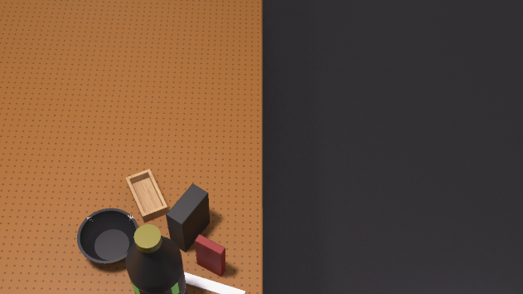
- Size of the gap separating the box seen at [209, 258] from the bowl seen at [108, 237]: 9 cm
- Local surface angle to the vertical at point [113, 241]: 90 deg
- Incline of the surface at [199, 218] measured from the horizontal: 90 deg
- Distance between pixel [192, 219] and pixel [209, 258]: 6 cm
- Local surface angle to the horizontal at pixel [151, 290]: 89 deg
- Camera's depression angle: 55 deg
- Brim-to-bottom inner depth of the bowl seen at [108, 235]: 3 cm
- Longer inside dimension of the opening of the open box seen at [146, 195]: 7 cm
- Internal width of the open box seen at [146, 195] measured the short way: 3 cm
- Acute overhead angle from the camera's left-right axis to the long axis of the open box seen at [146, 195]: 64 deg
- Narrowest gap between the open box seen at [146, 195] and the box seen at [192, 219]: 3 cm
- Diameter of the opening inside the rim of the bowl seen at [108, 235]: 8 cm
